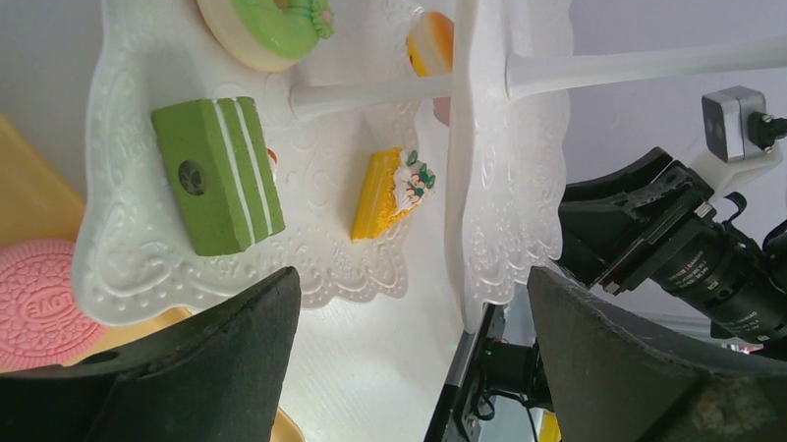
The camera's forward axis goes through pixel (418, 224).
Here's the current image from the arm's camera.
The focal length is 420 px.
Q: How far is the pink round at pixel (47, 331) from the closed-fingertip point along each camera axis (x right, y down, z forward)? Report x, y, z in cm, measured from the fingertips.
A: -12.5, 1.9, -0.7
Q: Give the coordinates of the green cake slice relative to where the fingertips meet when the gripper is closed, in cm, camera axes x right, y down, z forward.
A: -8.4, -5.5, 2.3
